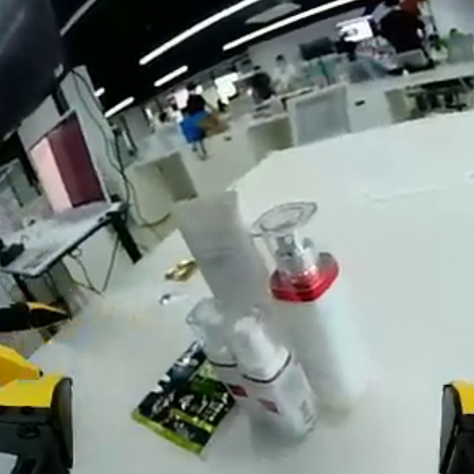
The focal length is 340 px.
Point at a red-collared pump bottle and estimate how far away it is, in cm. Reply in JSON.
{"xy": [314, 309], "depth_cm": 19.7}
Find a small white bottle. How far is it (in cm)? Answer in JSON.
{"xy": [275, 377], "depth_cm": 20.2}
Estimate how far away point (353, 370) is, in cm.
22.2
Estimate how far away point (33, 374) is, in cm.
19.7
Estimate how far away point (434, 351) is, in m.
0.251
